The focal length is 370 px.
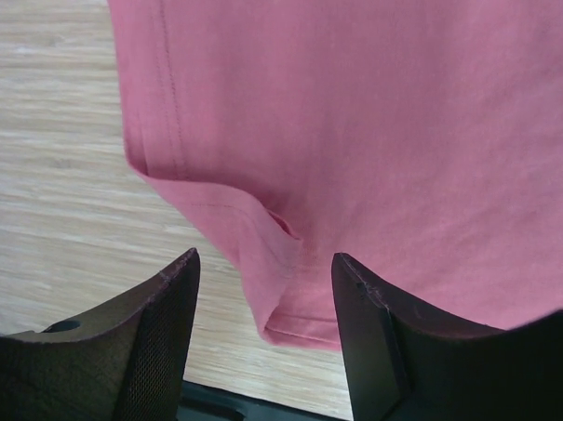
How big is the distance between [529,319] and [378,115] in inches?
4.89

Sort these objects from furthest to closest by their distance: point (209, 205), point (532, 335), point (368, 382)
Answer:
point (209, 205) > point (368, 382) > point (532, 335)

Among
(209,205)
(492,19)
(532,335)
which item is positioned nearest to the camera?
(532,335)

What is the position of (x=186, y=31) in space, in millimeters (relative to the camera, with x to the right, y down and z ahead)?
(-46, -86, 176)

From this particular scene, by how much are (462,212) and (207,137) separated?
130mm

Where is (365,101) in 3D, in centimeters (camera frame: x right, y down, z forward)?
(3.7, -4.9, 16.5)

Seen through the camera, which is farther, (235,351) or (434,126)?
(235,351)

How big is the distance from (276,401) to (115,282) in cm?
13.5

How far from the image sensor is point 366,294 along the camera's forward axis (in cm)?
9.9

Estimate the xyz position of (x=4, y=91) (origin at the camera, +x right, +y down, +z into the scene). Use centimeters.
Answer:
(-16.6, -7.1, 21.5)

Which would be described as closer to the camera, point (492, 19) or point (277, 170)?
point (492, 19)

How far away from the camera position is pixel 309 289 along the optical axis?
0.204 meters

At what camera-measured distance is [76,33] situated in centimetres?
19.2

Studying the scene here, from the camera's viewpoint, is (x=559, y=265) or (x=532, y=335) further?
(x=559, y=265)

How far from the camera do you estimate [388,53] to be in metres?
0.156

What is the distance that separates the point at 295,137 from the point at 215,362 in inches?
6.37

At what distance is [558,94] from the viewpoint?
0.475ft

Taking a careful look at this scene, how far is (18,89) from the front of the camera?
0.696 ft

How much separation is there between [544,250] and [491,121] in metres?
0.065

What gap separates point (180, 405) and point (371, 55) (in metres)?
0.251

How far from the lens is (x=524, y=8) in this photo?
139 millimetres

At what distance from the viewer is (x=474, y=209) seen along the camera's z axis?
168mm

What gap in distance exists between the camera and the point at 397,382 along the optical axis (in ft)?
0.245
